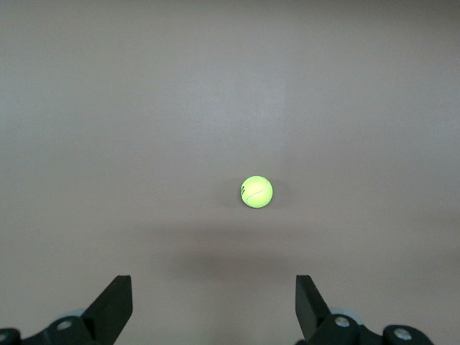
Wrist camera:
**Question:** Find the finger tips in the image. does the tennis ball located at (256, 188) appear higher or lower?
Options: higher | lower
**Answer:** higher

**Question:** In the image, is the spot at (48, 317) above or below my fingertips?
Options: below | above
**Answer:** below

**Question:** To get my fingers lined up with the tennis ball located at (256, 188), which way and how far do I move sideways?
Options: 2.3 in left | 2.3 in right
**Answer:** 2.3 in right

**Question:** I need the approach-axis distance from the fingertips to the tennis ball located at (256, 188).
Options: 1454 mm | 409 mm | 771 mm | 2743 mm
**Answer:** 409 mm

